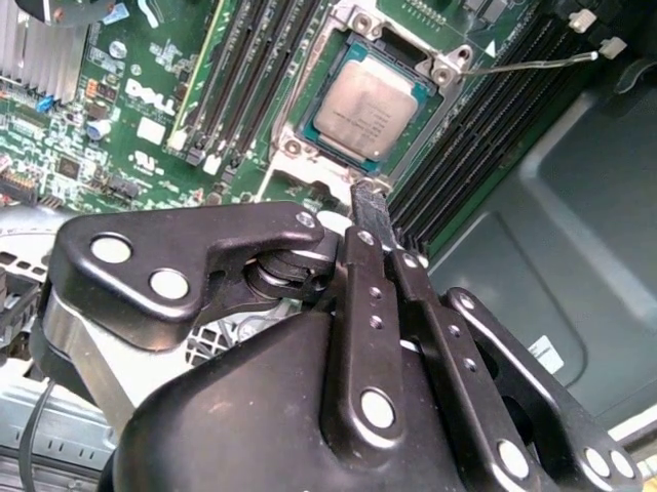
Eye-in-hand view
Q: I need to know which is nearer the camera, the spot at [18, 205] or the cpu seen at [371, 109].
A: The cpu seen at [371, 109], I think.
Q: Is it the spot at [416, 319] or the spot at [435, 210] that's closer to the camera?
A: The spot at [416, 319] is nearer.
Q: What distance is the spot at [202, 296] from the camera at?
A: Close to 7.4cm.
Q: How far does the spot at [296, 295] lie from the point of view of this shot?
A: Its depth is about 11.6cm.
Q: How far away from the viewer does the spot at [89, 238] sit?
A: Its depth is about 7.0cm.
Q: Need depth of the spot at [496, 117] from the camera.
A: Its depth is about 21.0cm.
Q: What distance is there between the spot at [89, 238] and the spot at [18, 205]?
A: Looks like 25.0cm.
